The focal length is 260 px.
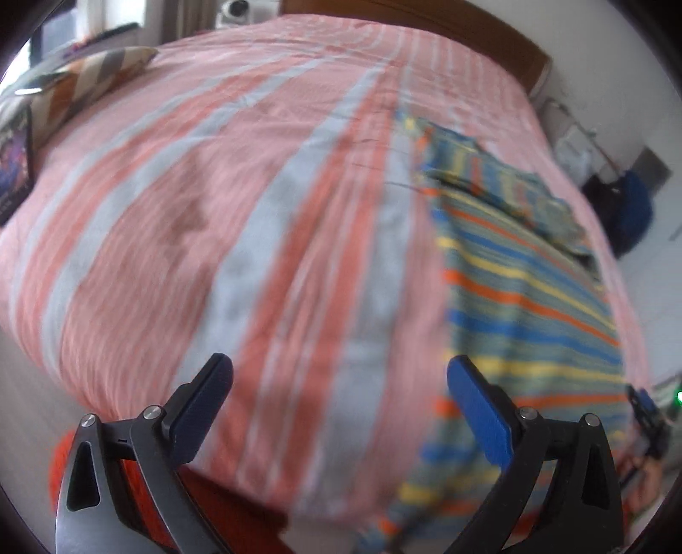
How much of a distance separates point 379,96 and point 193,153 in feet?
0.94

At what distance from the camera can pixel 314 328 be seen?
122 millimetres

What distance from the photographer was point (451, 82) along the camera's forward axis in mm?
720

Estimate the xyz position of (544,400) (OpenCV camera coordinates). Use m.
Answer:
(0.150, 0.085, 0.134)

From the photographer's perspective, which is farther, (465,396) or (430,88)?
(430,88)

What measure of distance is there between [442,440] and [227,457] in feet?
0.34

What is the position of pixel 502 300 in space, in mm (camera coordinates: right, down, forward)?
(120, 13, 166)

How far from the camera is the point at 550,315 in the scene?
0.18 metres

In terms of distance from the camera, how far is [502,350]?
145 mm

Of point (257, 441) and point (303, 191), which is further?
point (303, 191)

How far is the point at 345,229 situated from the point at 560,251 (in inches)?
11.69

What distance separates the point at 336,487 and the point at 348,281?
103 millimetres

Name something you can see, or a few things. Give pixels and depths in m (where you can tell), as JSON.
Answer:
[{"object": "zigzag pillow", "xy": [90, 81]}, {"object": "striped garment", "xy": [524, 307], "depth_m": 0.170}]

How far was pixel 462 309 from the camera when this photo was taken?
151 millimetres

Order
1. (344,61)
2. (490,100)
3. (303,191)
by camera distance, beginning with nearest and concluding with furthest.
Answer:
(303,191) < (344,61) < (490,100)

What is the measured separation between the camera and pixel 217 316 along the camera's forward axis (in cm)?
11.2

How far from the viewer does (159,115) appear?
17.6 cm

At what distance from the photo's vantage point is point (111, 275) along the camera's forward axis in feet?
0.33
